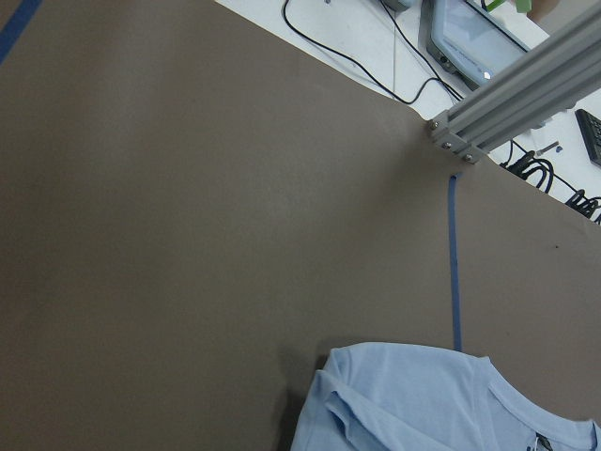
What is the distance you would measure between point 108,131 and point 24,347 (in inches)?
5.58

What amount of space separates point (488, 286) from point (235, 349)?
11.05 inches

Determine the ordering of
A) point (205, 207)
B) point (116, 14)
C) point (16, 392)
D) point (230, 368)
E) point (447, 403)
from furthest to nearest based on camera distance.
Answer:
point (447, 403), point (116, 14), point (205, 207), point (230, 368), point (16, 392)

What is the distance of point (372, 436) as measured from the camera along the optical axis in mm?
304

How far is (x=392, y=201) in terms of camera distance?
0.408m

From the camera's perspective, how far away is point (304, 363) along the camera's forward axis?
299 millimetres

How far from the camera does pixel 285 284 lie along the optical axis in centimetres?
31.5

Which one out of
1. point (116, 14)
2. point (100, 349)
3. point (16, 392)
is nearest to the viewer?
point (16, 392)

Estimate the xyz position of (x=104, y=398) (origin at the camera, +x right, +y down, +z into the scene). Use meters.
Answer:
(-0.104, 0.091, 0.231)

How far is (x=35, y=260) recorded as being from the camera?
23.7 cm

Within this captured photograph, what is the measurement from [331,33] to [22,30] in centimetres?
44.6

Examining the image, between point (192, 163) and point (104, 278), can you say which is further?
point (192, 163)

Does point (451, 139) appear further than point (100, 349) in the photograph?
Yes

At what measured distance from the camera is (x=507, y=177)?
535mm

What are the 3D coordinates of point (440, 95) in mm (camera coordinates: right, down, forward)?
(232, -220, 726)

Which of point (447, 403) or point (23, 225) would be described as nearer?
point (23, 225)

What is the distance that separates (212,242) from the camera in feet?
0.975

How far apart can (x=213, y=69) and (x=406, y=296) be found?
24.7 cm

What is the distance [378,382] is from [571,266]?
358mm

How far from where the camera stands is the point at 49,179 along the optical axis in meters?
0.257

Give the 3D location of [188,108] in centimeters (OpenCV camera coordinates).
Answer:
(-8.4, -8.9, 32.7)

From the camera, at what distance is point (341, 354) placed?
0.315 metres

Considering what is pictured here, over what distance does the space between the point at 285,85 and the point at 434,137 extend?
178 millimetres
